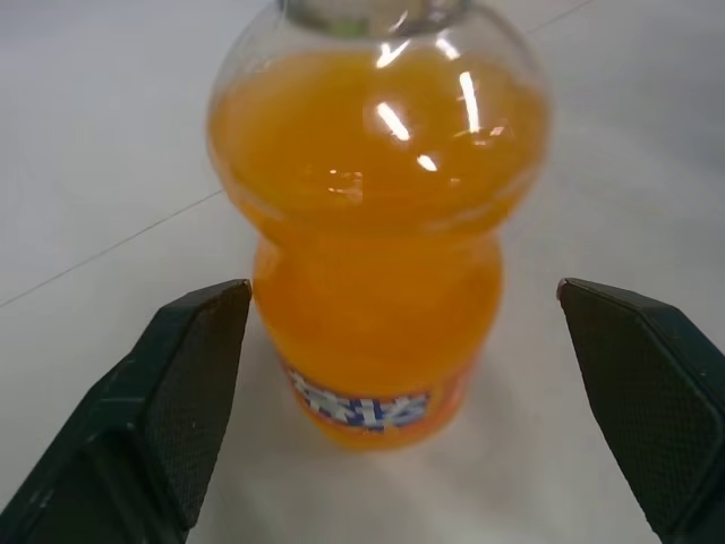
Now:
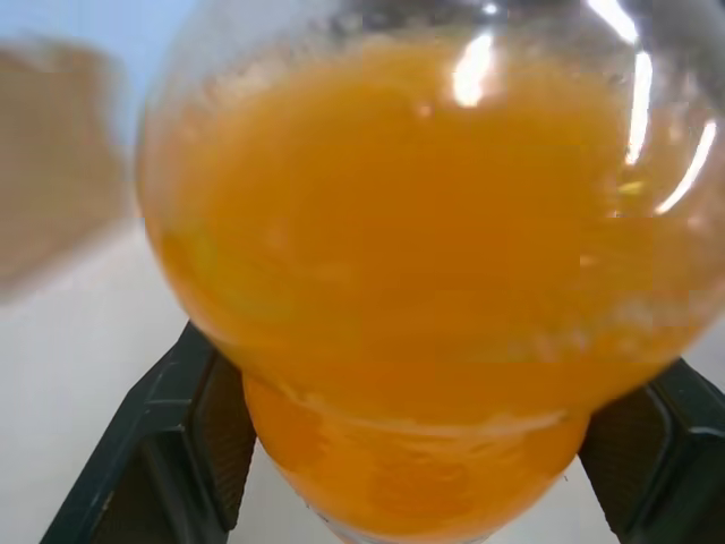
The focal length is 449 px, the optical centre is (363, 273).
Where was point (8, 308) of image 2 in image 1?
out of view
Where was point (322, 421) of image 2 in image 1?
moved
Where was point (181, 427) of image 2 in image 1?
on the gripper
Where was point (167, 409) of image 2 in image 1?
on the gripper
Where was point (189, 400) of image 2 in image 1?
on the gripper
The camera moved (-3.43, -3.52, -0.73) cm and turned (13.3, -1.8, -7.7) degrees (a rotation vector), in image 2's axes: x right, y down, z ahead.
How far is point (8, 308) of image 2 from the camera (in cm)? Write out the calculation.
Same point in image 1: out of view, so can't triangulate
Estimated depth ≈ 27.0 cm
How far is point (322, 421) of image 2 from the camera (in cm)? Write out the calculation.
Same point in image 1: it moved, so can't triangulate
Estimated depth ≈ 6.1 cm
